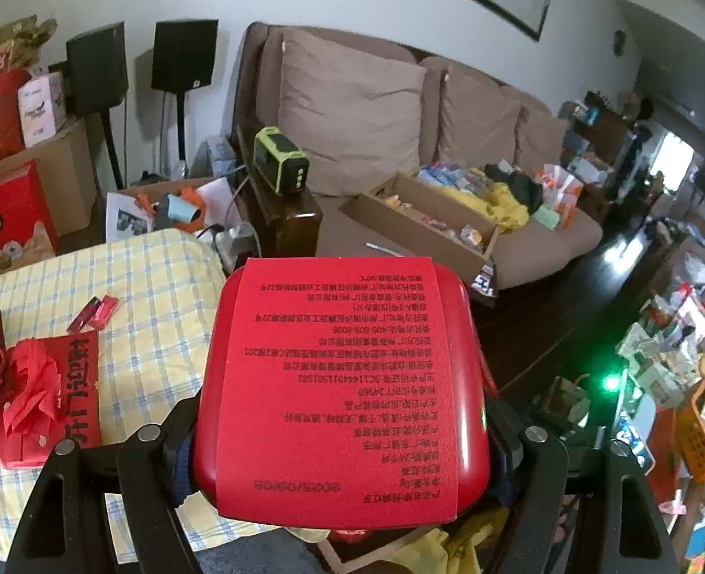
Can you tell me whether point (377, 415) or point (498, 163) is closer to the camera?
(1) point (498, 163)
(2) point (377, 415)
2
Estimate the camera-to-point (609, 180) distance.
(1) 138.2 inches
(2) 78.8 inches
2
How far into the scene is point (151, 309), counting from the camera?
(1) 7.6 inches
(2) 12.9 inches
2
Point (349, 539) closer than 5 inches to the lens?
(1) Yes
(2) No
2
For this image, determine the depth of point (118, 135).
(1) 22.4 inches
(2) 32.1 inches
2
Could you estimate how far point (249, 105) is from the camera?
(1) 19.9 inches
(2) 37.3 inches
2
